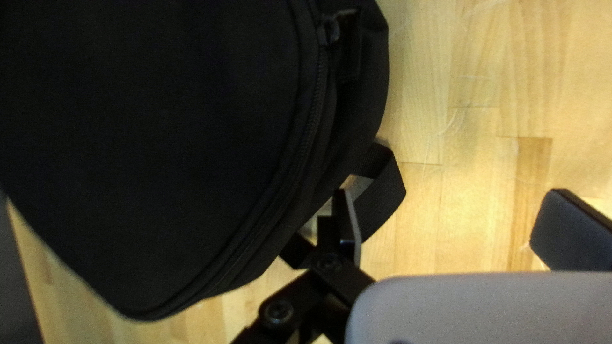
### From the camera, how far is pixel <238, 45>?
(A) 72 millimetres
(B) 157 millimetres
B

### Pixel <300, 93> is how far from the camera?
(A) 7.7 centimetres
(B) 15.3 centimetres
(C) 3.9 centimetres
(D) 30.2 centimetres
B

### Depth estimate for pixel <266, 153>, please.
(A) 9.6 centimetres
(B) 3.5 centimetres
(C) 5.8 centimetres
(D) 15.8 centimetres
D

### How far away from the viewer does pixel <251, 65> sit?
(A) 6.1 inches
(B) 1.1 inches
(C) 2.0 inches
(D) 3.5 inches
A

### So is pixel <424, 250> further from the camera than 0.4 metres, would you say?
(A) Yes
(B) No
B

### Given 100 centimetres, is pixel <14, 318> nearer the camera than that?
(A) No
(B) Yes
B

